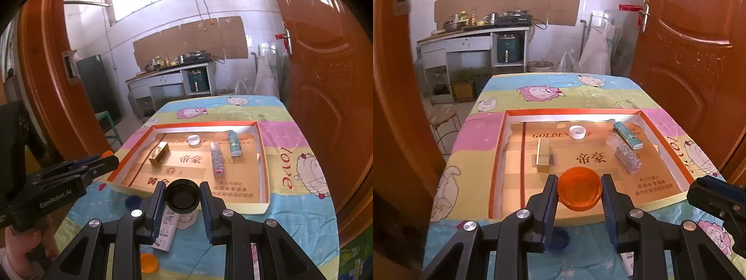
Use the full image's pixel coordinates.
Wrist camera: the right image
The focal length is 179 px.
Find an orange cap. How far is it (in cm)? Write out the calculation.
Location: (579, 192)
Edges: (577, 166), (582, 212)
Size in the image = sqrt((582 - 577)^2 + (212 - 166)^2) = 46 px
True size: about 3.1 cm
Distance from the camera = focal length * true size / size in the image = 179 * 3.1 / 46 = 12.1 cm
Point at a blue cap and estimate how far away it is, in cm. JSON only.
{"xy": [558, 239], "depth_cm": 17.8}
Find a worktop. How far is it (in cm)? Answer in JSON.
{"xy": [553, 93], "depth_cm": 48.4}
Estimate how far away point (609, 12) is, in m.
1.757
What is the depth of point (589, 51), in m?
1.459
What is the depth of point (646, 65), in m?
0.940
